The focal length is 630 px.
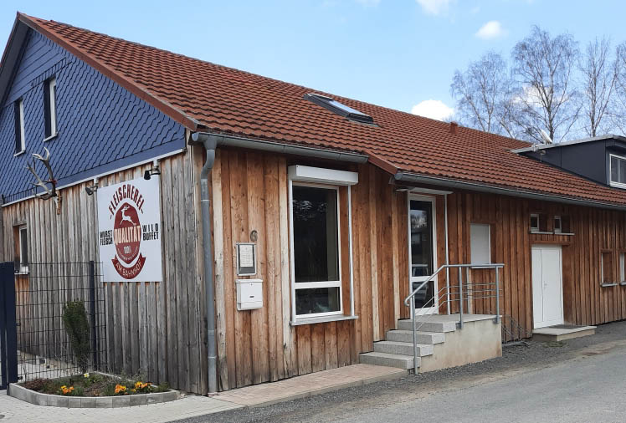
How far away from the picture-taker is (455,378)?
30.0ft

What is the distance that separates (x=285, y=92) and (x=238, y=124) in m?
5.00

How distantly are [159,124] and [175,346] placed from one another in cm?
314

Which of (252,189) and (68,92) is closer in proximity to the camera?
(252,189)

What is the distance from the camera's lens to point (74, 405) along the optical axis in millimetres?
7848

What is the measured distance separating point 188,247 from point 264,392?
2.13 metres

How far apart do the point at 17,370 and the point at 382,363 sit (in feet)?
19.2

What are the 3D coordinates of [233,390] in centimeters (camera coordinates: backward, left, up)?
(-824, 105, -236)

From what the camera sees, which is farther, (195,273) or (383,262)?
(383,262)

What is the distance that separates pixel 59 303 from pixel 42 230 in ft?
5.50

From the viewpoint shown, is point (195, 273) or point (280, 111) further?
point (280, 111)

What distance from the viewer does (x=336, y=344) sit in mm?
9656

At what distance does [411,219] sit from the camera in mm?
11188

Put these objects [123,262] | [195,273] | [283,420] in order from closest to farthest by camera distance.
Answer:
[283,420] → [195,273] → [123,262]

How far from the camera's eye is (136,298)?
955cm

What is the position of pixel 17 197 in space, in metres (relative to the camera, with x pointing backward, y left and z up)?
(-13.78, 6.50, 0.30)

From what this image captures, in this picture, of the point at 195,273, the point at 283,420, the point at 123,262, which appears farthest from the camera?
the point at 123,262

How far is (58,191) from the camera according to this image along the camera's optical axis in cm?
1198

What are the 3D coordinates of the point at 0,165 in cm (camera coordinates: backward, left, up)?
(-1484, 739, 110)

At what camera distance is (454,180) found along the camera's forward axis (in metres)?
11.0

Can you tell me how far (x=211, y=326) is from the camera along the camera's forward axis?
8031 mm

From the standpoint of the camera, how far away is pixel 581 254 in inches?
612

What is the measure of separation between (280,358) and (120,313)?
284 centimetres
